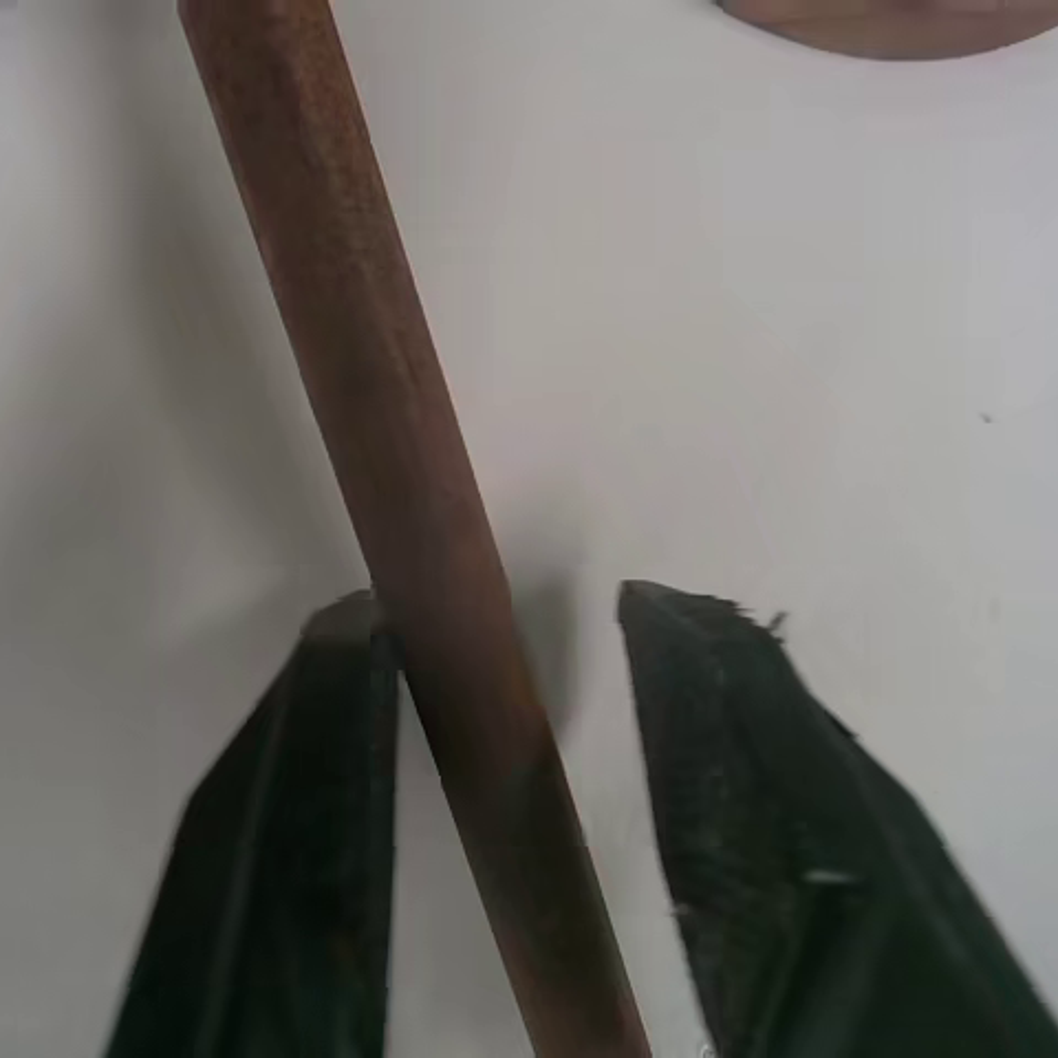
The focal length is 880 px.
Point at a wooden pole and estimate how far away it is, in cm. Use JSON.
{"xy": [272, 60], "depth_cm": 7.1}
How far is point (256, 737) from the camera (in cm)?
7.0
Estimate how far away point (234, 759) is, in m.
0.07
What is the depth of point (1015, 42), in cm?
13.2
